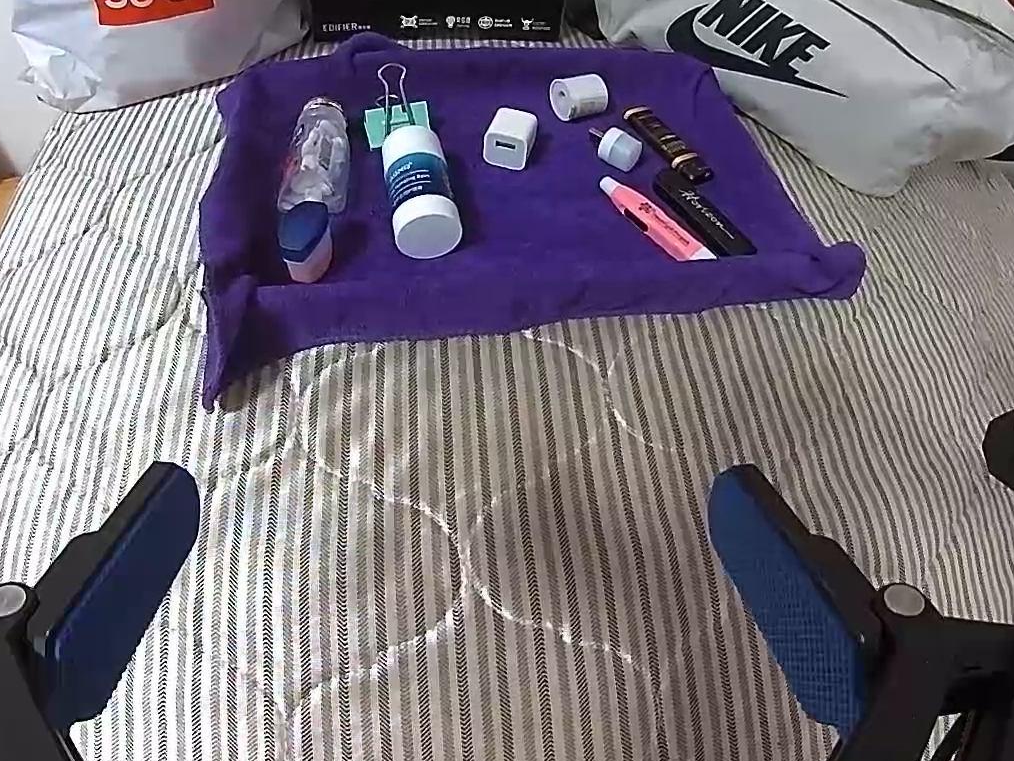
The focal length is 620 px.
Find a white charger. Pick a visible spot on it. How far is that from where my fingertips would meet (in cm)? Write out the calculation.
Where the fingertips would meet: pixel (453, 452), depth ≈ 13.1 cm
White charger: pixel (510, 136), depth ≈ 36.6 cm
Forward = object depth − fingertip depth = 36.6 − 13.1 = 23.5 cm
Right of the fingertips ≈ 3.5 cm
Down from the fingertips ≈ -13.0 cm
Distance = √(forward² + right² + down²) = √(23.5² + 3.5² + (-13.0)²) = 27.1 cm
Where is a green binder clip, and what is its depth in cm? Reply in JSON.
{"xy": [396, 114], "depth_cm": 38.7}
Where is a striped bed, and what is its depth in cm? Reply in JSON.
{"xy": [515, 499], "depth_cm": 26.2}
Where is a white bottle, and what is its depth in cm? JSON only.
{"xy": [420, 190], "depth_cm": 32.3}
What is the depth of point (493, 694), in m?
0.208
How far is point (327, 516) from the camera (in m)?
0.255
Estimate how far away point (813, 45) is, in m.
0.352
